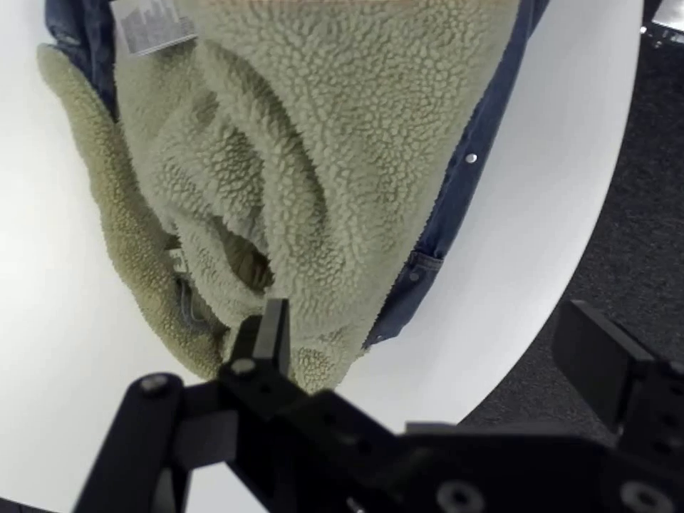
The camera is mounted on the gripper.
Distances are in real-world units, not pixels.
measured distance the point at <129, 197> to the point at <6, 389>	14.9 inches
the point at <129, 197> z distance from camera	17.5 inches
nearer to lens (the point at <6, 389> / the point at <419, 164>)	the point at <419, 164>
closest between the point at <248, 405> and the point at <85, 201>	the point at <248, 405>
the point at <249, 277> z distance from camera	16.3 inches
